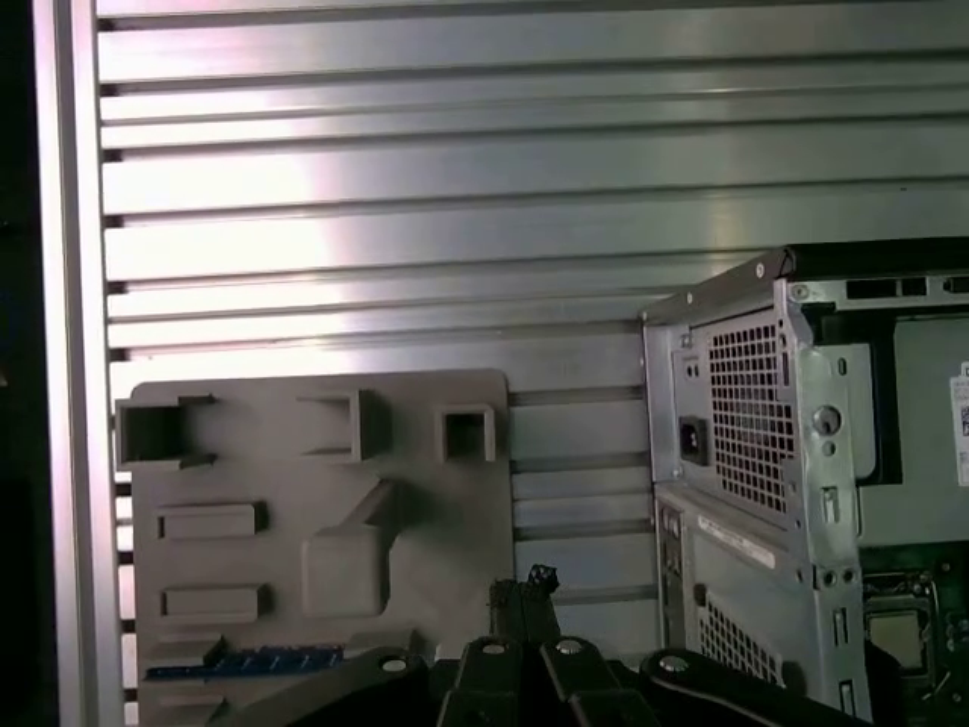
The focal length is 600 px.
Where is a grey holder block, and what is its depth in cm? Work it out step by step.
Location: (348, 556)
Opposite edges: (303, 546), (388, 550)
Apparent span = √((388 − 303)² + (550 − 546)²) = 85 px
Real span ≈ 2.9 cm
Depth = focal length × real span / apparent span = 600 × 2.9 / 85 = 20.5 cm
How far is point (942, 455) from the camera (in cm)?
20.2
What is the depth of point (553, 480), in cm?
35.6
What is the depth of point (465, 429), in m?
0.342
